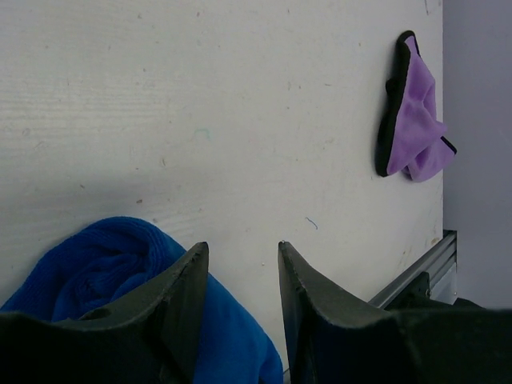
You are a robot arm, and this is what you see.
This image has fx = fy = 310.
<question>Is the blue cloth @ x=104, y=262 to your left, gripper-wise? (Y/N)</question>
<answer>Y</answer>
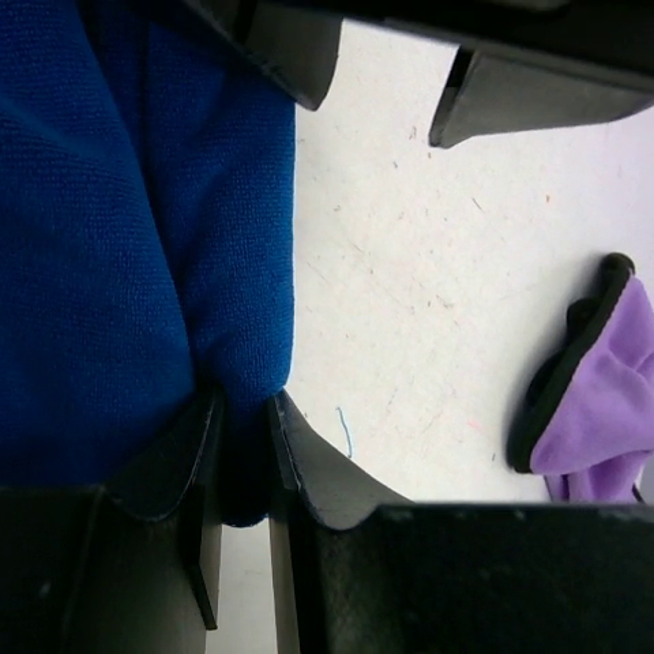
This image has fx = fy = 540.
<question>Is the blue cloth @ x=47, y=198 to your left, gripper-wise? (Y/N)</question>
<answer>Y</answer>
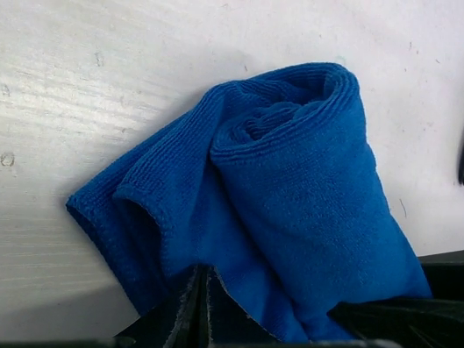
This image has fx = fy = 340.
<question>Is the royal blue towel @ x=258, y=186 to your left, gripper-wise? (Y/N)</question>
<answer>N</answer>
